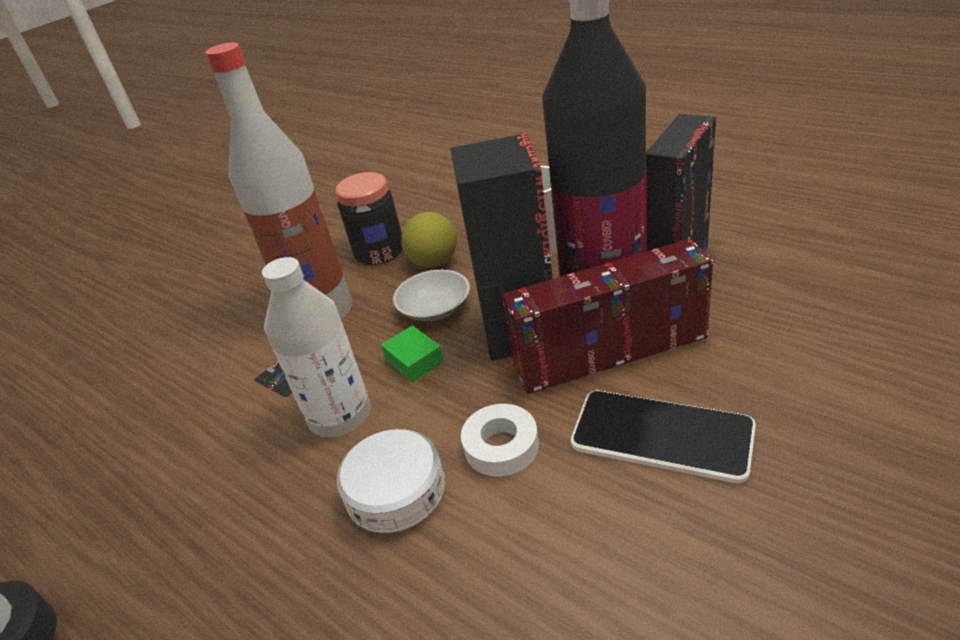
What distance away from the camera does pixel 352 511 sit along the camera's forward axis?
538 mm

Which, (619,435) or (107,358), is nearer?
(619,435)

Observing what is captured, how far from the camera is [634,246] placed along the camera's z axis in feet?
2.105

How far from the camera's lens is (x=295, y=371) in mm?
587

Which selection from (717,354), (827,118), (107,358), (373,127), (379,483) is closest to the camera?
(379,483)

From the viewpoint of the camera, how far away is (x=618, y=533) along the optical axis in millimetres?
514

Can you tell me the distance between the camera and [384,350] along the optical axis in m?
0.698

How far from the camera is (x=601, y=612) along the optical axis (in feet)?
1.538

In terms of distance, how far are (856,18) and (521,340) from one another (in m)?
1.108

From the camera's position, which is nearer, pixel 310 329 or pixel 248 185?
pixel 310 329

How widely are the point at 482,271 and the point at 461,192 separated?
0.269 ft

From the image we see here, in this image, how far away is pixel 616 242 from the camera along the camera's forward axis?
0.629m

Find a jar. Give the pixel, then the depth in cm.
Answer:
[369, 218], 81.1 cm

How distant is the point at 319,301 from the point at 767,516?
1.277ft

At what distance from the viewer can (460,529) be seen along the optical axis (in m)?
0.538

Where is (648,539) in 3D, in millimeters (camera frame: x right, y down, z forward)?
(125, 163, 506)

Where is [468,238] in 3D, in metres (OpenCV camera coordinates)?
(-0.010, -0.071, 0.596)

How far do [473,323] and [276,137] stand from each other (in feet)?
0.895
